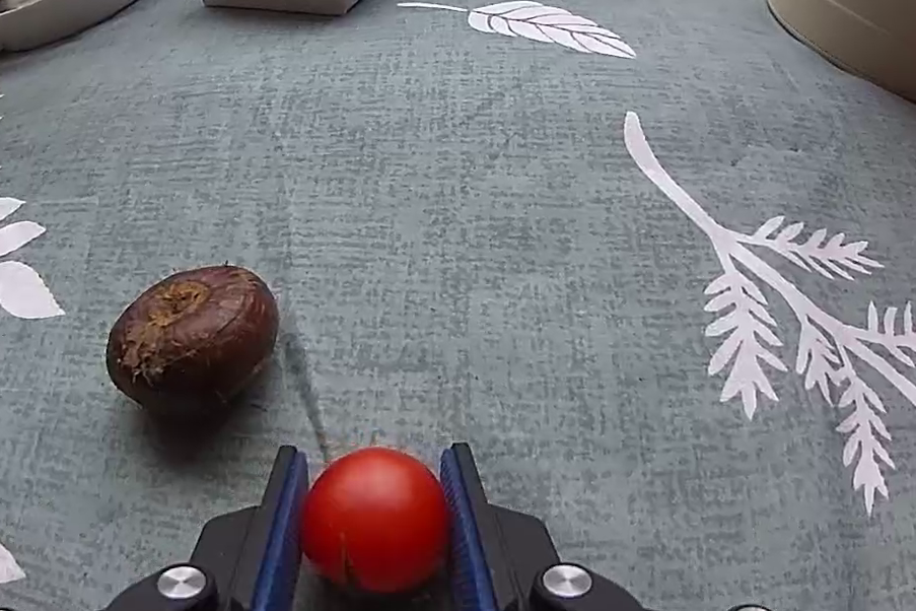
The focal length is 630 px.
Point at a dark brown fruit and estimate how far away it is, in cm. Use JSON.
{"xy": [190, 342], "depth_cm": 12.9}
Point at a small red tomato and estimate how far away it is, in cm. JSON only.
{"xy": [376, 512], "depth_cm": 10.2}
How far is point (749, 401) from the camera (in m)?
0.127
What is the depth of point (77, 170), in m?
0.212
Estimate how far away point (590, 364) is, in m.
0.140
